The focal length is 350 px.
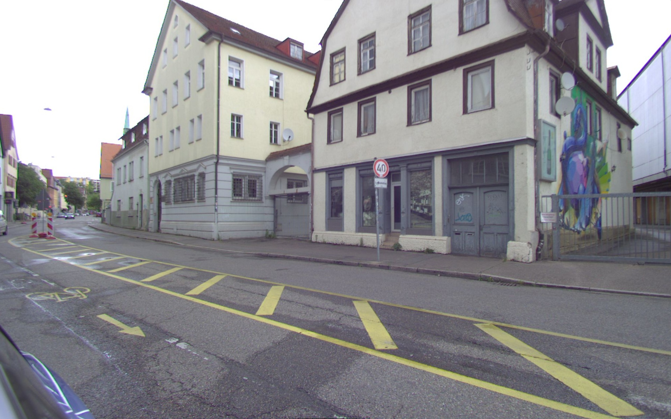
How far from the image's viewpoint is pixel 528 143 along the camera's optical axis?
10.5m

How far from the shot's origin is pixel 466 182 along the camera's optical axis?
39.4 feet

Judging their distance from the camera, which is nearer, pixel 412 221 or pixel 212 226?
pixel 412 221

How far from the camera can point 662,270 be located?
28.6 ft

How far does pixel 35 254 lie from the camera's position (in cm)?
1331

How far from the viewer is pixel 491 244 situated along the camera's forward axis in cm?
1146

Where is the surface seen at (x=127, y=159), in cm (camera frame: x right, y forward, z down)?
(-1945, 3343, -454)

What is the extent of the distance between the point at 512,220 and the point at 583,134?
264 inches

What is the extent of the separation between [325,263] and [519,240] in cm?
604

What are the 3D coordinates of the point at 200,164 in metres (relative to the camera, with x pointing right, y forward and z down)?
(-7.44, 20.04, -2.45)

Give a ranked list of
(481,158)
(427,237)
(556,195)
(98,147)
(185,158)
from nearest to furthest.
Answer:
(556,195)
(481,158)
(427,237)
(185,158)
(98,147)

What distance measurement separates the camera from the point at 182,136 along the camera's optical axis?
22127 millimetres

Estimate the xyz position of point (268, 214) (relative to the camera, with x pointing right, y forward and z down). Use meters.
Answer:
(-3.71, 20.91, 0.33)

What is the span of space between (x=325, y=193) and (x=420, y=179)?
17.1 ft

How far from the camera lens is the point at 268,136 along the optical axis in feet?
69.3

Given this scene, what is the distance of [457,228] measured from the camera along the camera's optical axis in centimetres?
1232

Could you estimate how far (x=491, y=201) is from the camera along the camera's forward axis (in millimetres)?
11529

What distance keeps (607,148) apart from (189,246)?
2073cm

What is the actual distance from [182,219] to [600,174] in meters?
22.6

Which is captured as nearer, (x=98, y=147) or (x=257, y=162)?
(x=257, y=162)

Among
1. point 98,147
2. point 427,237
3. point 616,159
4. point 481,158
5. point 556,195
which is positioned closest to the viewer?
point 556,195

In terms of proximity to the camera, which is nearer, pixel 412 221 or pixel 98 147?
pixel 412 221

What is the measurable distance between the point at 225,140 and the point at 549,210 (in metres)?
15.6
